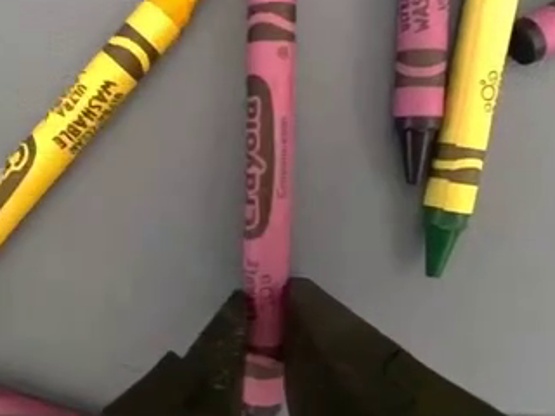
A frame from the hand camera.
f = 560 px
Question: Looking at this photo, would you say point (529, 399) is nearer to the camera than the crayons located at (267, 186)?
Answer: no

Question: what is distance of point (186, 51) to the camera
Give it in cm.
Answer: approx. 10.1 cm

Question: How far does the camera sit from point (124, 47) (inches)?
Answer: approx. 3.6 in

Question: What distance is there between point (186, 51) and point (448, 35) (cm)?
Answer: approx. 4.6 cm

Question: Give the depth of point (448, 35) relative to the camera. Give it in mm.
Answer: approx. 105 mm

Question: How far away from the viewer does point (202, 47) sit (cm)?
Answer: approx. 10.1 cm

